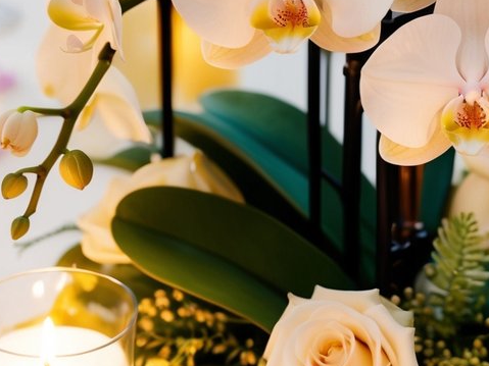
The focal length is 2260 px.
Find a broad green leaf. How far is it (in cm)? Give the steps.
Position in the image: (221, 252)
Edge pixels: (116, 215), (349, 286)
Apparent size = sqrt((349 - 116)**2 + (286 - 215)**2) = 244 px
True size ~ 11.1 cm
Depth = focal length * true size / apparent size = 2260 * 11.1 / 244 = 102.8 cm
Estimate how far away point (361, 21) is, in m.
0.90
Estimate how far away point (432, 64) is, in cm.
90.4
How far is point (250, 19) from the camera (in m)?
0.91
